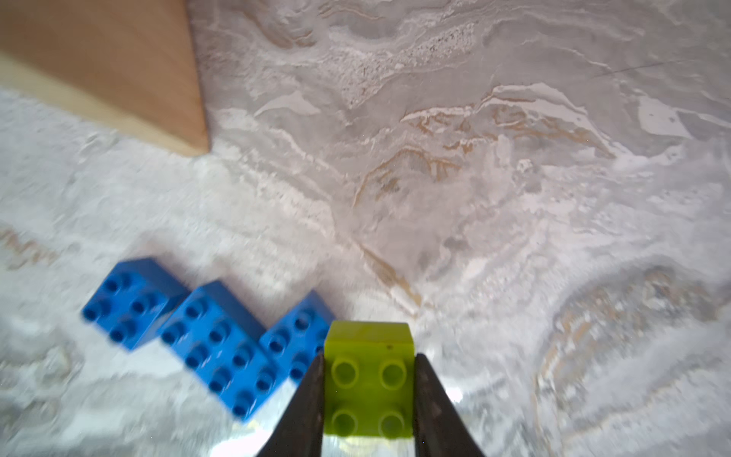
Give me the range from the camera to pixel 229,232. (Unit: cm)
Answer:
15.0 cm.
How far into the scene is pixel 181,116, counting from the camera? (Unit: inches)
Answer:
5.0 in.
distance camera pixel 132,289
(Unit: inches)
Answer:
5.1 in.
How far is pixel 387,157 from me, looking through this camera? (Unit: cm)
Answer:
15.5 cm.
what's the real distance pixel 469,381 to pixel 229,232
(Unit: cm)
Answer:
16.5 cm.
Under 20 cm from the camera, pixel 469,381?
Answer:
Yes.
